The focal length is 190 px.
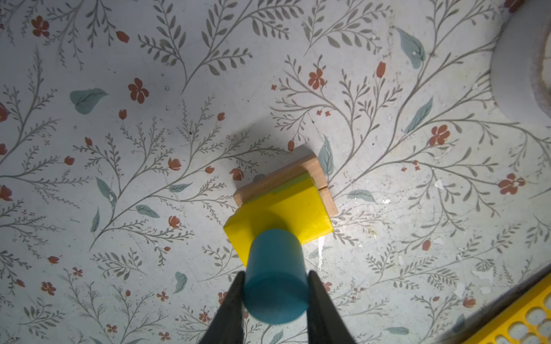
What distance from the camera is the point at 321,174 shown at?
0.152 metres

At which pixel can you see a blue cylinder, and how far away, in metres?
(275, 268), 0.080 metres

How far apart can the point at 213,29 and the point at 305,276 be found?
164mm

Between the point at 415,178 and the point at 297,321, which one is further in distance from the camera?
the point at 297,321

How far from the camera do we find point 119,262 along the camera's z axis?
20.1 cm

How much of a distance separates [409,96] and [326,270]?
0.525 feet

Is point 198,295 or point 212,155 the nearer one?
point 212,155

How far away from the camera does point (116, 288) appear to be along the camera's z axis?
0.689 feet

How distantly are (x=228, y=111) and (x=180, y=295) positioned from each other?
0.189m

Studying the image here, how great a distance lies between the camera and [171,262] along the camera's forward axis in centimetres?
19.8

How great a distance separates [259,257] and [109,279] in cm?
22.1

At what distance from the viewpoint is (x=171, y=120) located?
0.530 ft

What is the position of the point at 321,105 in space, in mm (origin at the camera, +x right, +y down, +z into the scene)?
(36, -50, 153)

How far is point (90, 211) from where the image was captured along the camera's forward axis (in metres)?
0.187

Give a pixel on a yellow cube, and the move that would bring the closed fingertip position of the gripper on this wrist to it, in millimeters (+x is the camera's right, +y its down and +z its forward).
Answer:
(298, 211), offset (14, -30, 18)

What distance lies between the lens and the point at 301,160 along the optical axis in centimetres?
15.8

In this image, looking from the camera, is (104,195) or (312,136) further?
(104,195)

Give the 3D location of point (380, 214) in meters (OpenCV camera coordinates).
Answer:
(0.094, 0.035, 0.174)

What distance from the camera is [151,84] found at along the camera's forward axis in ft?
0.509
